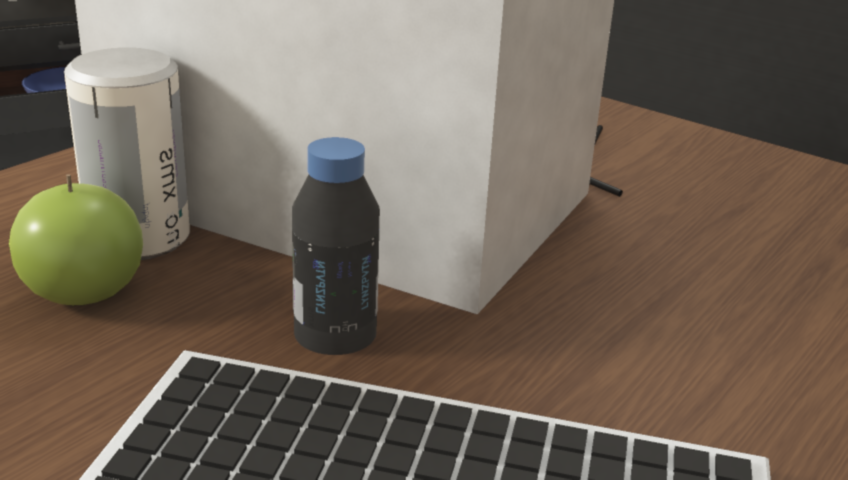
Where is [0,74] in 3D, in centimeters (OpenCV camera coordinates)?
(-91.4, -35.7, 214.9)

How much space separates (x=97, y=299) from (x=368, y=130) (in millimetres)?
184

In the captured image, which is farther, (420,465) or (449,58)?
(449,58)

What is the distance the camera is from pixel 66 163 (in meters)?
0.762

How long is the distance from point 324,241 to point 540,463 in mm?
160

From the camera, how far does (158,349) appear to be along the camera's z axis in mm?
552

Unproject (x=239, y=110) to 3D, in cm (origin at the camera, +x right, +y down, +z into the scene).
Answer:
(-11.5, -8.1, 62.1)

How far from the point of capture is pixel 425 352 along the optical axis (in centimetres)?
56.1

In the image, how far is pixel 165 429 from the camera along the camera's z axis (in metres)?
0.466

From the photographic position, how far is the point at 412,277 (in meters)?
0.611

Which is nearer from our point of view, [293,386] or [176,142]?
[293,386]

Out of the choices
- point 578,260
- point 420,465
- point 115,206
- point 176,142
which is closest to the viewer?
point 420,465

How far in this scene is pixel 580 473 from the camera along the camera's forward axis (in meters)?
0.452

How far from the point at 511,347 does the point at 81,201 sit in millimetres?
257

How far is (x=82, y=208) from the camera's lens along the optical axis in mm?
557

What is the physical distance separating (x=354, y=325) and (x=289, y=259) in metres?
0.115

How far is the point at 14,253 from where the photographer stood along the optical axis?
1.835 feet

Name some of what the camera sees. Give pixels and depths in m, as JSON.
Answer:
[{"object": "bottle", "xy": [335, 251], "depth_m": 0.523}]
